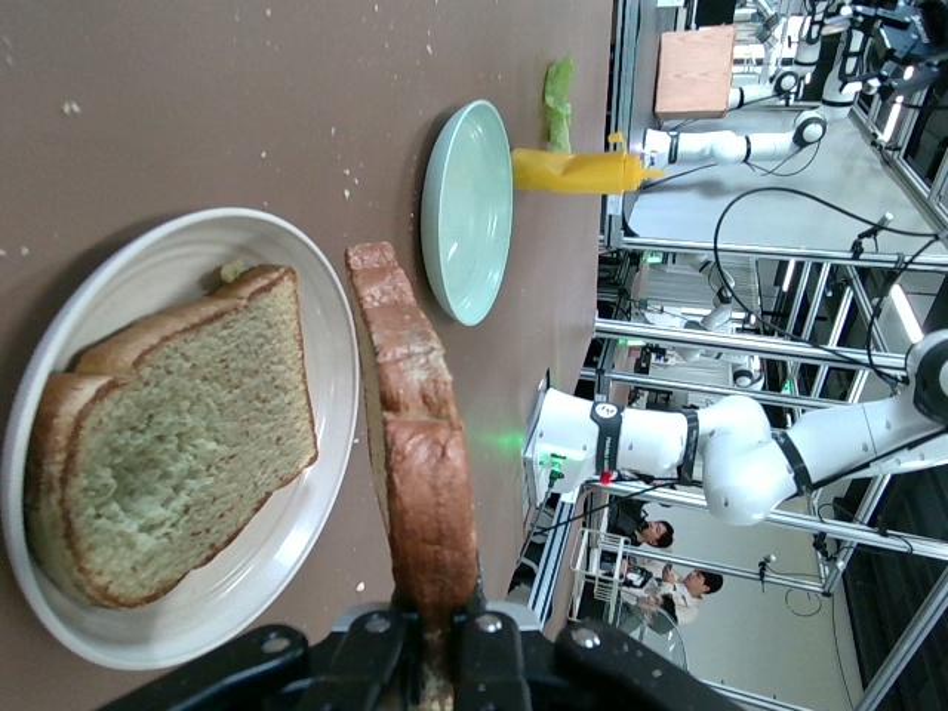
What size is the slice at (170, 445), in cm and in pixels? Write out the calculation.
Real span ≈ 13.6 cm
Opposite edges: (27, 531), (303, 366)
Span in the image = √((303 − 27)² + (531 − 366)²) = 322 px
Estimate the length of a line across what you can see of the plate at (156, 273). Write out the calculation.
Real span ≈ 18.2 cm
Opposite edges: (90, 660), (268, 214)
Span in the image = √((268 − 90)² + (660 − 214)²) = 480 px
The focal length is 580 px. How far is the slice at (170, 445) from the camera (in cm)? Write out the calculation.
Depth = focal length × real span / span in the image = 580 × 13.6 / 322 = 24.5 cm
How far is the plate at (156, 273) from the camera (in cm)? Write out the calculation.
Depth = focal length × real span / span in the image = 580 × 18.2 / 480 = 22.0 cm
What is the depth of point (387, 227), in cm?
41.0
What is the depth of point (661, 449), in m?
0.940
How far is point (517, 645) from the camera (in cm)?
10.9
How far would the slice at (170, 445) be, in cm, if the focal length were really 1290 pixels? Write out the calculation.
Depth = focal length × real span / span in the image = 1290 × 13.6 / 322 = 54.5 cm
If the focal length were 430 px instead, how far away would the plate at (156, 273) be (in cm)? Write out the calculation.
Depth = focal length × real span / span in the image = 430 × 18.2 / 480 = 16.3 cm
